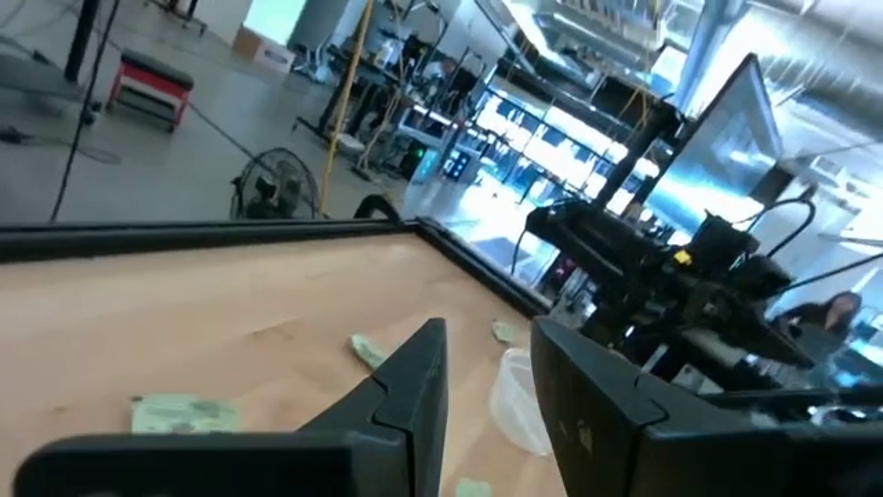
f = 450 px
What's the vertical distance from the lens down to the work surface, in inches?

9.1 in

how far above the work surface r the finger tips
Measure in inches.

7.5 in

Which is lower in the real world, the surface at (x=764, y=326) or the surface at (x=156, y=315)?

the surface at (x=156, y=315)

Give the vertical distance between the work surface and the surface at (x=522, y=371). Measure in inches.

1.2 in

